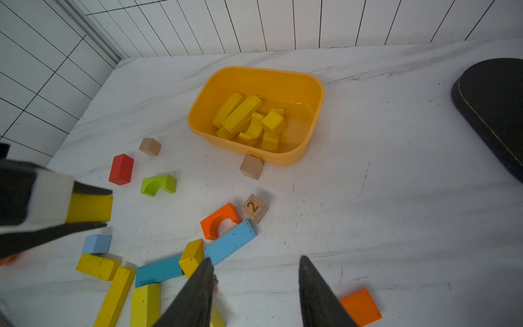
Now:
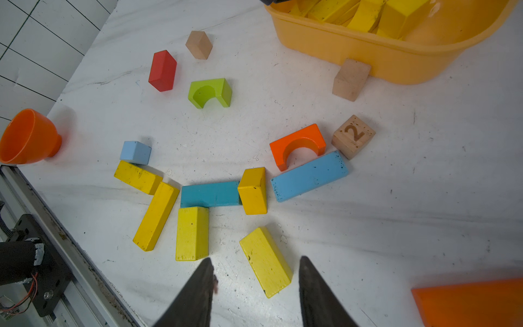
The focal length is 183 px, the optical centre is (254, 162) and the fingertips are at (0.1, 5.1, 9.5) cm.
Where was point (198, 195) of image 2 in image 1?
[149, 273]
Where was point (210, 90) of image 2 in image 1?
[157, 183]
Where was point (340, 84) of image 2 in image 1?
[244, 171]
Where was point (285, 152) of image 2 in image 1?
[211, 227]
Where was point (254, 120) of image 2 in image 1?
[193, 201]
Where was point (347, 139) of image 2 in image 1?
[249, 212]
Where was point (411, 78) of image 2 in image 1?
[284, 164]
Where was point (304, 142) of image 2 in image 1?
[225, 217]
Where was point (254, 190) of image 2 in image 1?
[191, 261]
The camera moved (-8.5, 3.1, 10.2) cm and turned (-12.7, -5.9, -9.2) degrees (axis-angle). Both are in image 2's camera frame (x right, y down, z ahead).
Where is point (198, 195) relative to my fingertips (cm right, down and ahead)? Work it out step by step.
Match in image 1: (149, 273)
Lens distortion: small
With the camera's turn undone = (149, 273) rotated by (12.7, 5.9, 9.2) degrees = (170, 206)
Disparity in x = 170 - 198 = -28 px
Pixels from centre = 170 - 254 = -84 px
Depth = (focal length * move right - pixels from centre * move ahead) / disparity = (183 * (-8.5) - (-84) * 10.2) / (-28) = (-1555.5 - (-856.8)) / (-28) = -698.7 / (-28) = 25.0 cm
Right of the camera: about -7.6 cm
Down from the camera: about 4.2 cm
Offset = (right, down, depth) - fingertips = (-7.6, 4.2, 25.0) - (0.1, 5.1, 9.5) = (-7.7, -0.9, 15.5) cm
Between the fingers? no
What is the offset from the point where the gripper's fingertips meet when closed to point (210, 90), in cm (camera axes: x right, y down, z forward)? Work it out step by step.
Match in image 1: (157, 183)
Lens distortion: small, but non-square pixels can throw off triangulation
Estimated depth: about 28.9 cm
Right of the camera: about -6.9 cm
Down from the camera: about -10.7 cm
Offset = (right, down, depth) - fingertips = (-6.9, -10.7, 28.9) - (0.1, 5.1, 9.5) = (-7.0, -15.8, 19.4) cm
Between the fingers? no
